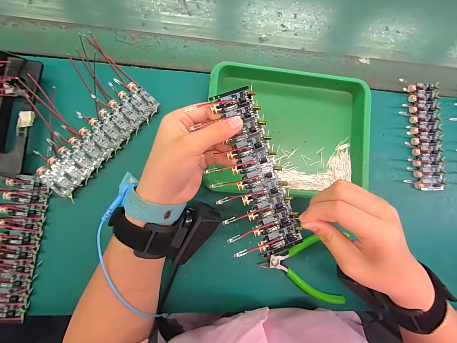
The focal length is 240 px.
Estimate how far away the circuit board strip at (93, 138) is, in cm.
29.0
